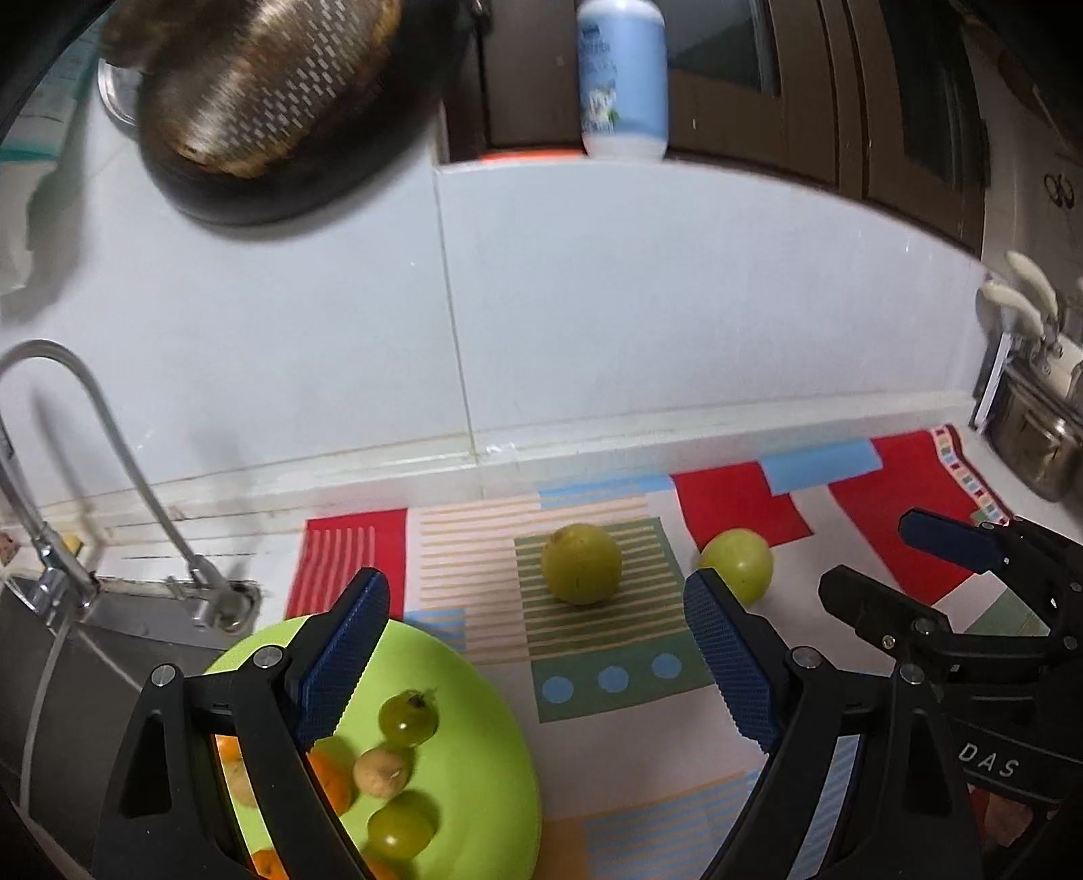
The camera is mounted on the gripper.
Input: Grasp planning: width of the big yellow-green fruit at (581, 557)? A rough figure will do.
Output: The physical width of the big yellow-green fruit at (581, 557) comes out to 5 centimeters.
Input: Which is farther out, the metal faucet at (216, 603) or the lime-green plate at (475, 768)?
Output: Ranking the metal faucet at (216, 603) and the lime-green plate at (475, 768) by depth, the farther comes out as the metal faucet.
Input: How much is the distance from the metal faucet at (216, 603) to the lime-green plate at (475, 768)? A rough figure will do.
Output: The segment joining the metal faucet at (216, 603) and the lime-green plate at (475, 768) has a length of 22 centimeters.
